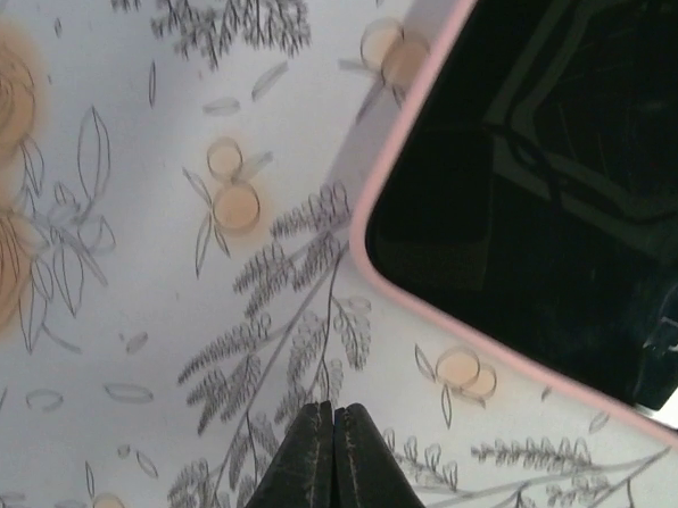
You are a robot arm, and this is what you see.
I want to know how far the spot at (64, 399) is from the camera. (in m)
The z-distance from the camera to the spot at (64, 399) is 0.125 m.
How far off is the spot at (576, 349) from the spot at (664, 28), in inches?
The distance of the spot at (664, 28) from the spot at (576, 349) is about 2.3 in.
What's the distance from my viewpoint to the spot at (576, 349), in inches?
The spot at (576, 349) sits 3.7 in from the camera.
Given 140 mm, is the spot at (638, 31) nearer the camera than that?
yep
